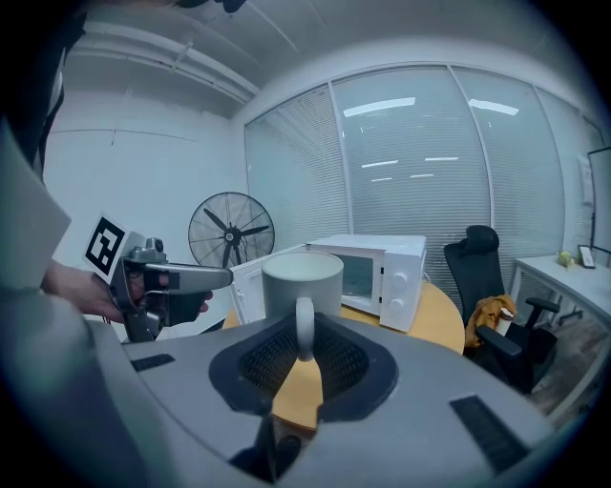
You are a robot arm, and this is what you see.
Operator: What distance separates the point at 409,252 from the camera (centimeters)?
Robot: 34.2 cm
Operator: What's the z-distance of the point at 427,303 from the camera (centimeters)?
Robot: 45.4 cm
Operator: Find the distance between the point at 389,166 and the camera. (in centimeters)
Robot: 86.7 cm
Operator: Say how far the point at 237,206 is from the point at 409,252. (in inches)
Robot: 51.8 in
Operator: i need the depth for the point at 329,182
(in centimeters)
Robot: 110.2 cm
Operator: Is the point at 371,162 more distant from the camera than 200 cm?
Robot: No
